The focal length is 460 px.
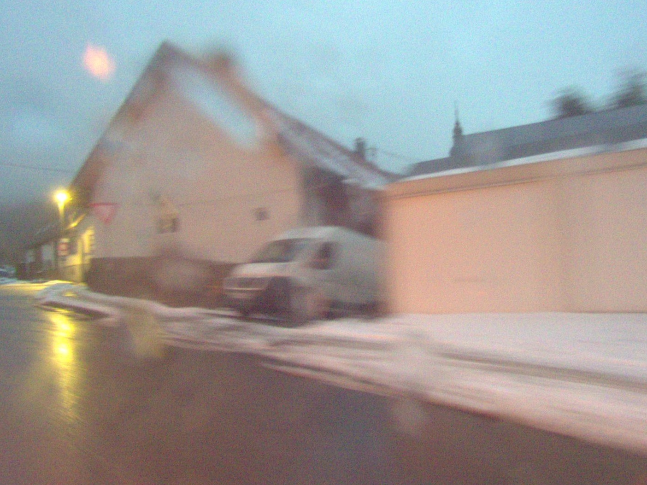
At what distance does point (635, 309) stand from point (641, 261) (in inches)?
27.6

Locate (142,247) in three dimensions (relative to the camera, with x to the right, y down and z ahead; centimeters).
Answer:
(-704, 18, 1808)

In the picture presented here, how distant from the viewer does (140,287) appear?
43.8 feet

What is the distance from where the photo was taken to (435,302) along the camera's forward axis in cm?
797

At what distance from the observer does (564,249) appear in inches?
278

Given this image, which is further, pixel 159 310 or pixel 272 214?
pixel 272 214

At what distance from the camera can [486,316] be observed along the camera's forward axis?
7.48 meters

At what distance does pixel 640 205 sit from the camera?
21.9 feet

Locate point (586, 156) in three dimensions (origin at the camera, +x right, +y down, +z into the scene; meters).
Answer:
(4.02, -1.27, 6.94)

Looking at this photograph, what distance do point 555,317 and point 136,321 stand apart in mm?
8081

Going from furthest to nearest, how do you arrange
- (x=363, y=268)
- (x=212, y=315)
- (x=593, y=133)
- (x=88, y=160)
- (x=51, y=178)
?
(x=88, y=160) → (x=51, y=178) → (x=363, y=268) → (x=212, y=315) → (x=593, y=133)

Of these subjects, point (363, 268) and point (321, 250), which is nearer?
point (321, 250)

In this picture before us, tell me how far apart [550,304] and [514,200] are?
1723 mm

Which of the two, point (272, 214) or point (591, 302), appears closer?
point (591, 302)

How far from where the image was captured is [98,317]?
10755mm

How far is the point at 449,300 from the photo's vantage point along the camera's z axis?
7854mm

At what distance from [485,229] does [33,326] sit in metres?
9.00

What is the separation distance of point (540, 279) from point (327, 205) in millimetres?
9962

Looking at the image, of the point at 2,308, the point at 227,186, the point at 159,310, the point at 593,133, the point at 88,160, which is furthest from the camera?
the point at 88,160

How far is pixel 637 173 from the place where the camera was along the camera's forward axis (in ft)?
22.0

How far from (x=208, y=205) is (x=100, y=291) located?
15.1 feet

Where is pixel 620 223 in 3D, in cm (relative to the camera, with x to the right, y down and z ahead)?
(447, -28, 679)

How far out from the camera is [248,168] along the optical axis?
16148 mm
